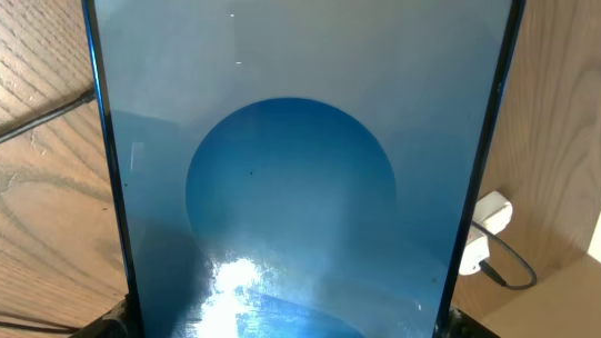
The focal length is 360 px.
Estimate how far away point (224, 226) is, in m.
0.080
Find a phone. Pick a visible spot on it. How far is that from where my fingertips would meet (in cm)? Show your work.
Where the fingertips would meet: at (287, 328), depth ≈ 9.5 cm
Phone: at (299, 111), depth ≈ 7.1 cm
Ahead = object depth − fingertip depth = 7.1 − 9.5 = -2.4 cm
Right of the fingertips ≈ 0.3 cm
Down from the fingertips ≈ -5.1 cm
Distance = √(ahead² + right² + down²) = √((-2.4)² + 0.3² + (-5.1)²) = 5.6 cm
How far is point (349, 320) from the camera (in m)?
0.089
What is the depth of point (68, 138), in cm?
23.5
